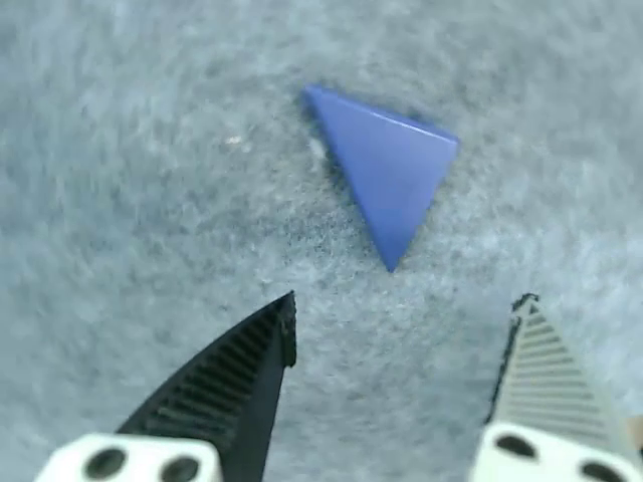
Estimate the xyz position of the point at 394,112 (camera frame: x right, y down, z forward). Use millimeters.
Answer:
(22, -38, 132)

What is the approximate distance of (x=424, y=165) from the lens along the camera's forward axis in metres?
0.13

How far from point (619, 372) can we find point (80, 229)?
19.2cm

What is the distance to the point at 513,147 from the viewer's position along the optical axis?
13.4 centimetres

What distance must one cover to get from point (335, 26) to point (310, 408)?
13.4cm

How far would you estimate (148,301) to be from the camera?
16.3 cm

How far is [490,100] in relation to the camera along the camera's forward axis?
0.13 meters

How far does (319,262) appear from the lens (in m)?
0.15

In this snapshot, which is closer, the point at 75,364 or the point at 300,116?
the point at 300,116

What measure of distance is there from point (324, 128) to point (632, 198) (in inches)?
3.75

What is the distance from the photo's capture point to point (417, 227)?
0.14m

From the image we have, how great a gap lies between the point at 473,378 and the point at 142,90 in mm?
147

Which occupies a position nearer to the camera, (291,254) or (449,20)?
(449,20)

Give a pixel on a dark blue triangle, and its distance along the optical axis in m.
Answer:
(387,181), 0.134 m

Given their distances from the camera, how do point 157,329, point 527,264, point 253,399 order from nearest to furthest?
point 253,399
point 527,264
point 157,329

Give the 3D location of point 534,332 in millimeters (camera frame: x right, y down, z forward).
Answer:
(50, 21, 106)

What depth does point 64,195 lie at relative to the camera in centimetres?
15.0

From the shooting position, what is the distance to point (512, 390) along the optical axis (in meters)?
0.09
